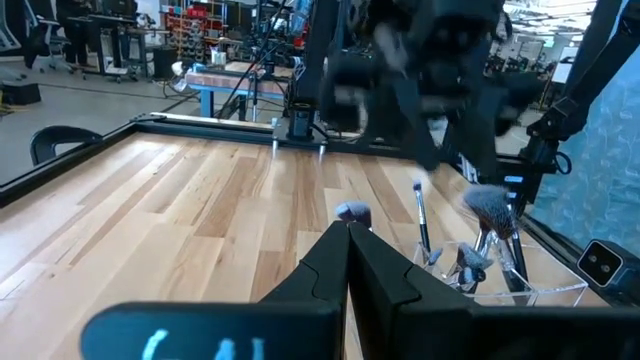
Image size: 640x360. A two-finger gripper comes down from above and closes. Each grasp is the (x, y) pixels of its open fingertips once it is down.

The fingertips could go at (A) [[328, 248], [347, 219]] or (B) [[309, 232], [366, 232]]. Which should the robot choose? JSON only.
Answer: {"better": "A", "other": "blocked"}

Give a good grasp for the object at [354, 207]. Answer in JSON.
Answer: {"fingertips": [[346, 246], [352, 226]]}

